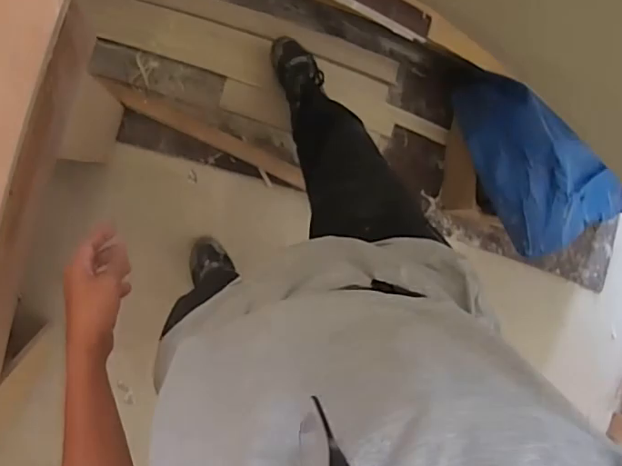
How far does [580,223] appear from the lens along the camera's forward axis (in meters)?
1.250

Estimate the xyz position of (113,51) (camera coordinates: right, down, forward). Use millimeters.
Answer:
(-502, -484, 1343)

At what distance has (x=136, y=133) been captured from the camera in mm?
1355

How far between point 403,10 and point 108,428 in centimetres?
112.7

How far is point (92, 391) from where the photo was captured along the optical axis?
0.504 m

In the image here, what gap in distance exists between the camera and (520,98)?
4.324 feet

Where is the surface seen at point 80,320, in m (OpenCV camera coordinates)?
(-0.236, 0.091, 0.536)

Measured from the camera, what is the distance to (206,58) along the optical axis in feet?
4.544

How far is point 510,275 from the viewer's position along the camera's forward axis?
1.694 m

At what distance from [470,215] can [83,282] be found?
1112mm

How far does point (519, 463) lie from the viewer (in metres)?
0.232

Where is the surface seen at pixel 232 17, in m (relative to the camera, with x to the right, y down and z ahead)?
(-0.189, -0.565, 1.375)

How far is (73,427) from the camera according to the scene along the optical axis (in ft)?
1.541

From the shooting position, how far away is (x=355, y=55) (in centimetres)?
146.9
